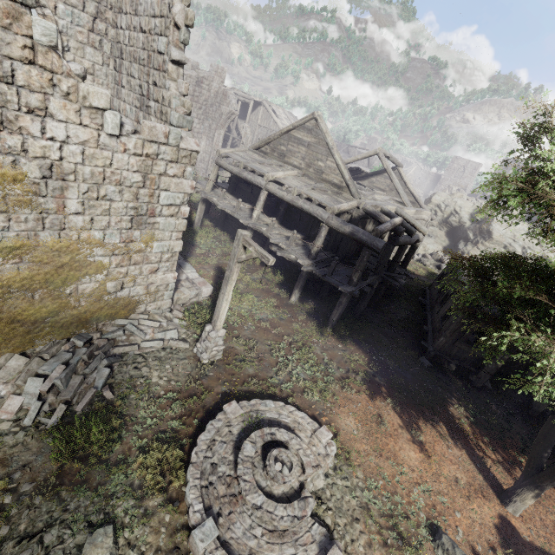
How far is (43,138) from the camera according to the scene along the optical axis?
5723 millimetres

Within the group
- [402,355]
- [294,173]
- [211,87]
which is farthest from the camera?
[211,87]

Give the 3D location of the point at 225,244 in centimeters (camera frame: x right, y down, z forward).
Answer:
(-346, -218, 1862)

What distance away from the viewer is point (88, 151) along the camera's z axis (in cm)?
637

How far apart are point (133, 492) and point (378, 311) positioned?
14.1 m

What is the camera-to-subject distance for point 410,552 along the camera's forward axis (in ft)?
21.0

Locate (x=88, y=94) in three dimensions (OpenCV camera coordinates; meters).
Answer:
(-3.94, -3.83, 5.79)

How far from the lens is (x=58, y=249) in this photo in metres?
7.00

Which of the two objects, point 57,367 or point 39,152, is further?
point 57,367

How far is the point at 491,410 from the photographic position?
11.4m

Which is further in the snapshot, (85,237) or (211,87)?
(211,87)

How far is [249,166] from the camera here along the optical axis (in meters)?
15.7

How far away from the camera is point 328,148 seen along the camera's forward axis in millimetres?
14938

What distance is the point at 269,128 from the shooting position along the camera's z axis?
132 ft

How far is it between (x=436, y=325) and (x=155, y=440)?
1382 centimetres

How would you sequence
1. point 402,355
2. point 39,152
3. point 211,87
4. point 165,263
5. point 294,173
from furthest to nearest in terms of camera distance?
point 211,87 > point 294,173 > point 402,355 > point 165,263 > point 39,152

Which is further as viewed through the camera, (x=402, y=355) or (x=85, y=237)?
(x=402, y=355)

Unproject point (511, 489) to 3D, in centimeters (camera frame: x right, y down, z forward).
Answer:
(671, 609, 797)

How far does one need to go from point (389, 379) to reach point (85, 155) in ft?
41.3

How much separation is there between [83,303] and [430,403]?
1280 centimetres

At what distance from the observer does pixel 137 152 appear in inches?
279

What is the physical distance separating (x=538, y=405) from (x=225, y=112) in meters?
34.1

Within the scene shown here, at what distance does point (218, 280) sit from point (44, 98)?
9.88 m
